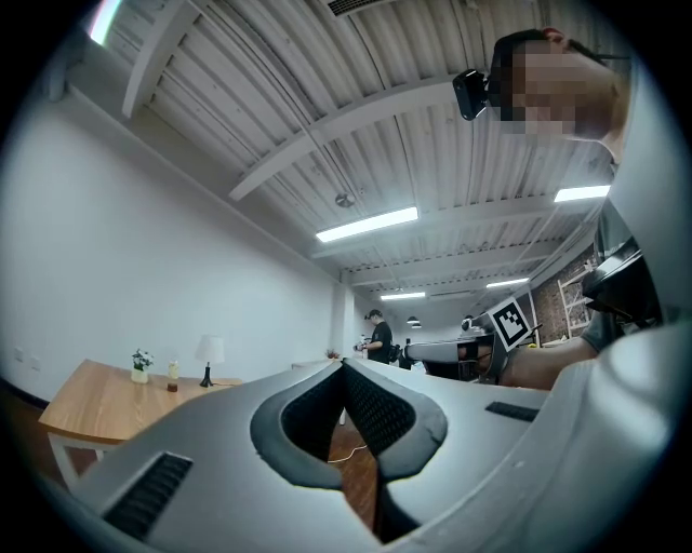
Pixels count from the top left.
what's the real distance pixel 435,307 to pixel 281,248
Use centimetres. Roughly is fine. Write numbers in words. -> Four hundred thirty-three centimetres
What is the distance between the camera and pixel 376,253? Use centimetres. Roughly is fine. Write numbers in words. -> Three hundred eighteen centimetres
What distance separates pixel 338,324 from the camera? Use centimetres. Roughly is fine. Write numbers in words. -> Three hundred thirty-six centimetres
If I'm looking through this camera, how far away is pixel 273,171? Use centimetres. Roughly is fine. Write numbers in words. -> One hundred thirty-four centimetres
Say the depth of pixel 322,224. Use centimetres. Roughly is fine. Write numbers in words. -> Two hundred forty-four centimetres
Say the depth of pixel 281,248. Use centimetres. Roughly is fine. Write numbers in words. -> Two hundred forty-three centimetres
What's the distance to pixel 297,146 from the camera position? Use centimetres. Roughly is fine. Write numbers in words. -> One hundred twelve centimetres
